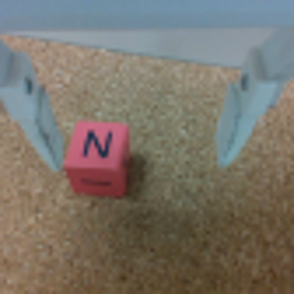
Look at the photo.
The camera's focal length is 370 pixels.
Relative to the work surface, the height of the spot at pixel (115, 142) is 3.5 cm.
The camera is 22.2 cm above the work surface.
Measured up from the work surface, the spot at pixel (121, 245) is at 0.0 cm.
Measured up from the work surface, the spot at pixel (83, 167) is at 3.4 cm.
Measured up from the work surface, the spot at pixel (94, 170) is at 3.2 cm.
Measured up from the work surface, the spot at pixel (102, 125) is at 3.5 cm.
